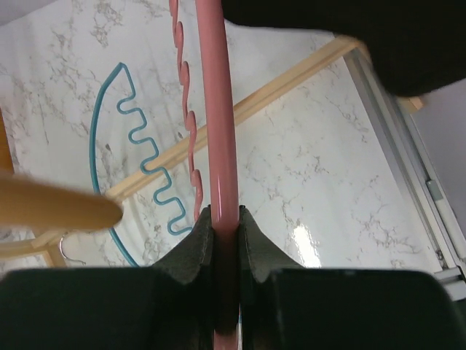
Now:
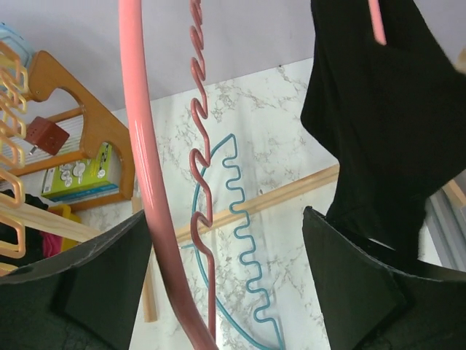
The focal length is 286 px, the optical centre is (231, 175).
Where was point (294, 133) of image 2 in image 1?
hidden
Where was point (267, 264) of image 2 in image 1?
hidden
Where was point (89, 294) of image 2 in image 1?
on the gripper
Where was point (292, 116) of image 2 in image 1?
hidden
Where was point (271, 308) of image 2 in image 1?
hidden
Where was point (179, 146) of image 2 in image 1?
[59, 91]
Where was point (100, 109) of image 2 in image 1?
out of view
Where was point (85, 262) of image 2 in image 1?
on the gripper
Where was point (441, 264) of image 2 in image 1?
[396, 183]
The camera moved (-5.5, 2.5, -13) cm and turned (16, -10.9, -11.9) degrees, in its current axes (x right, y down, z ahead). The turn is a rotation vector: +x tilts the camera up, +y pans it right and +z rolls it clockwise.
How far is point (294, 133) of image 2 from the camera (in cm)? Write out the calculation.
In image 1: hidden, so can't triangulate
Depth by eye ~ 63.7 cm
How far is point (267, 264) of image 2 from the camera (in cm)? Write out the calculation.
In image 1: hidden, so can't triangulate
Depth by eye ~ 52.9 cm
